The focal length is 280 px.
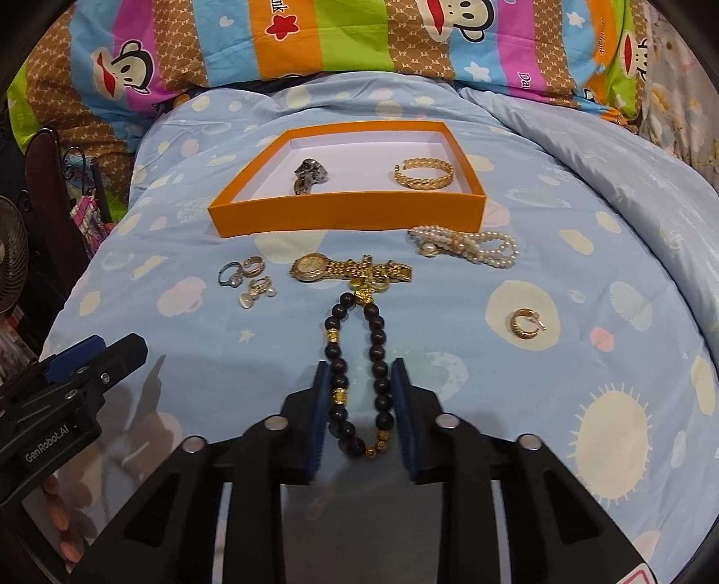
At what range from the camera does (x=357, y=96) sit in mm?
433

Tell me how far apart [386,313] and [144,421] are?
15.4cm

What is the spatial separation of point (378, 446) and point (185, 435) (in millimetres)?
96

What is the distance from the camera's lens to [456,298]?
148mm

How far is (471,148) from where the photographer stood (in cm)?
29.7

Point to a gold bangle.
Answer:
(423,174)

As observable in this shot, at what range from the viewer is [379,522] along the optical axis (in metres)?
0.08

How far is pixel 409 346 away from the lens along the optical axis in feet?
0.44

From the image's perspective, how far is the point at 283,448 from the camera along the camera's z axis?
71 millimetres

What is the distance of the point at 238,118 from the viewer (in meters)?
0.46

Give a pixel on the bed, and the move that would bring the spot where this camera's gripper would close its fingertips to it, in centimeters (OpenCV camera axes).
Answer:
(584, 225), offset (20.3, -10.7, 5.8)

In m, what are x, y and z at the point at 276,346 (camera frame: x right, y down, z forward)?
(-0.044, 0.023, 0.140)

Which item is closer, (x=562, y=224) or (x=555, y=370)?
(x=555, y=370)

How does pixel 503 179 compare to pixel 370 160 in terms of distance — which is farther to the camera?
pixel 370 160

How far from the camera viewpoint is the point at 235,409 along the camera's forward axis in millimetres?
118

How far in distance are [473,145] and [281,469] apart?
15.21 inches

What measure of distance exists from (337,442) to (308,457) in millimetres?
41

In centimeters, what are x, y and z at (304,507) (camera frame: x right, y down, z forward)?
(-2.3, 8.3, 8.8)

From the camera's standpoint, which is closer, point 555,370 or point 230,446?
point 230,446
